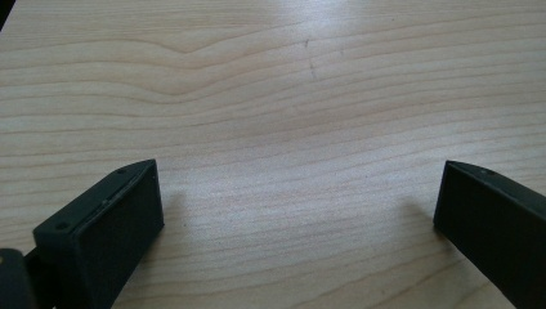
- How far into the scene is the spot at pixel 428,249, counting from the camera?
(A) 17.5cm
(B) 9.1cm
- (B) 9.1cm
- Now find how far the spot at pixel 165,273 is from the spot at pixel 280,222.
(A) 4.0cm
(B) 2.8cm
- (A) 4.0cm
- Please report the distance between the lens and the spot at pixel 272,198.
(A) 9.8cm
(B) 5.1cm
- (A) 9.8cm
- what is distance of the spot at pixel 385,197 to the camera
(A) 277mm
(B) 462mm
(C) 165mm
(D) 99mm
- (D) 99mm
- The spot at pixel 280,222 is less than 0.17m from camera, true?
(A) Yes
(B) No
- (A) Yes
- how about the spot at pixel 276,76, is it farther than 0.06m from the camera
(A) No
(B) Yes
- (B) Yes
